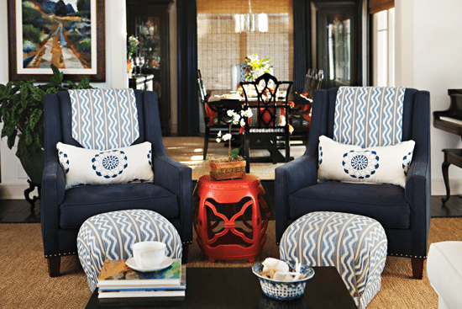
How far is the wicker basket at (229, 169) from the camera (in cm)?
304.9
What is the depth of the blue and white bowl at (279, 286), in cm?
169.6
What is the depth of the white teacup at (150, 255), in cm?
181.3
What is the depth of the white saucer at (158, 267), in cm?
182.0
